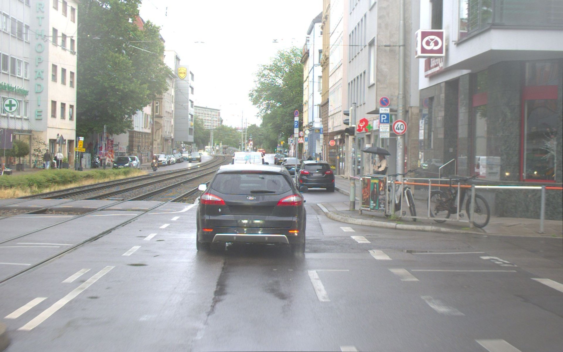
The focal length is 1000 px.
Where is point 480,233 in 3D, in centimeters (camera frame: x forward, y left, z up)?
(2146, -430, -130)

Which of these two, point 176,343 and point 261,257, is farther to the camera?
point 261,257

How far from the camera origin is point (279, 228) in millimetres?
15344

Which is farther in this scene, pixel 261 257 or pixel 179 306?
pixel 261 257

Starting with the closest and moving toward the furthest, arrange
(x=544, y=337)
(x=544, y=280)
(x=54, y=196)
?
(x=544, y=337)
(x=544, y=280)
(x=54, y=196)

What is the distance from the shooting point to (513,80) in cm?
2432

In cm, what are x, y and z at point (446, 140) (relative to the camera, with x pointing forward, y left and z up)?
(3315, -550, 106)

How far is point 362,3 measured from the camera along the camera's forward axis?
6764 cm

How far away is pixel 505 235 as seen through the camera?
2135 centimetres

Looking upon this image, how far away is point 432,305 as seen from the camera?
11116 mm

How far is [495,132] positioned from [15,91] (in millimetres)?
57955

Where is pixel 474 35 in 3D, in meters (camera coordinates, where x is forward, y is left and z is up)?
(26.89, -5.23, 3.63)

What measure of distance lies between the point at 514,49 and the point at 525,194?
3797 mm

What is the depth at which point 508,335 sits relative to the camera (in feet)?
29.9

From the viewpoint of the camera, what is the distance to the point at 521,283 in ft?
43.4

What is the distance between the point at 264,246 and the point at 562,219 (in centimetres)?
999

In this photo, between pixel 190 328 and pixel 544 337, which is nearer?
pixel 544 337

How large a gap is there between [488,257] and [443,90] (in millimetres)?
17902

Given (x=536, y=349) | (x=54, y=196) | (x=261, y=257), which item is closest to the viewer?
(x=536, y=349)

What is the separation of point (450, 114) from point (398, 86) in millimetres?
2402

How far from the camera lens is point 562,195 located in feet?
76.5

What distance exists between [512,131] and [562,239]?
442cm

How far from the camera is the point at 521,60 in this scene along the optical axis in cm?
2415
